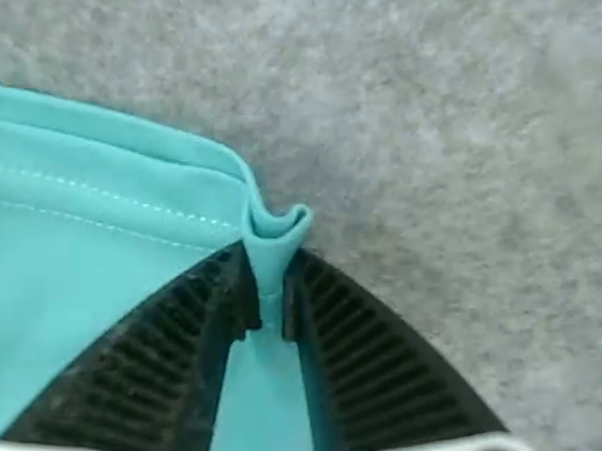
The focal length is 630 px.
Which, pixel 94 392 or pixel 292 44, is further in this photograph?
pixel 292 44

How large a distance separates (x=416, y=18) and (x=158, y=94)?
0.170 ft

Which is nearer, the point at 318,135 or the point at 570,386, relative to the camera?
the point at 318,135

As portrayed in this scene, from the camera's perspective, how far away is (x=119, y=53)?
0.118 meters

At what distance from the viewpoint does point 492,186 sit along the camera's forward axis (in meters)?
0.131

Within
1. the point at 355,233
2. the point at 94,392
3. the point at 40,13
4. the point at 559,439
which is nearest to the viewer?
the point at 94,392

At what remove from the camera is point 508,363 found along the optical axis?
152 millimetres

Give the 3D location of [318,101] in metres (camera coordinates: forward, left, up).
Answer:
(0.122, -0.003, 0.024)

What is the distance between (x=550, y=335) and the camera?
14.8cm

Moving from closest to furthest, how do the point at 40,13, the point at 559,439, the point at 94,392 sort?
the point at 94,392, the point at 40,13, the point at 559,439

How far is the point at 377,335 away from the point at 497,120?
0.051 m

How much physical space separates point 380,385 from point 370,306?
18mm

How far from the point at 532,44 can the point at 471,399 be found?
0.067 meters

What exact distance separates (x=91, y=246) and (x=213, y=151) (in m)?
0.037

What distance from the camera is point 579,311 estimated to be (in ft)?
0.476

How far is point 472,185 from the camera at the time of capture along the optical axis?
0.428ft

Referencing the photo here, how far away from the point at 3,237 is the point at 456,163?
99 mm

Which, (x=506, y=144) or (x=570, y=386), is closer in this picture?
(x=506, y=144)

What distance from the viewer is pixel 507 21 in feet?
0.375

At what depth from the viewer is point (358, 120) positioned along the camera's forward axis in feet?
0.406

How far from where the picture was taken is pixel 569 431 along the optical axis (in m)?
0.161

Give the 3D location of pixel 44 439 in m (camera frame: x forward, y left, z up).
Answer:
(0.083, 0.033, -0.027)

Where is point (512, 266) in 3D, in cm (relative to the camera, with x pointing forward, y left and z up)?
(14.0, -4.7, -0.9)
